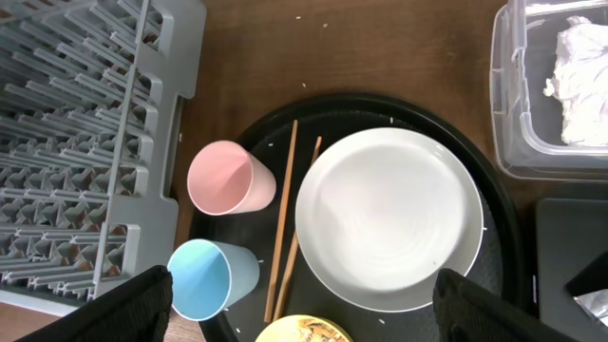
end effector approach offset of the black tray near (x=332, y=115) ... 29.9cm.
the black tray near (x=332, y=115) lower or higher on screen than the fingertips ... Higher.
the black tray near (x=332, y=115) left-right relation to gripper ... Right.
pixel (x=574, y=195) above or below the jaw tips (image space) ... Above.
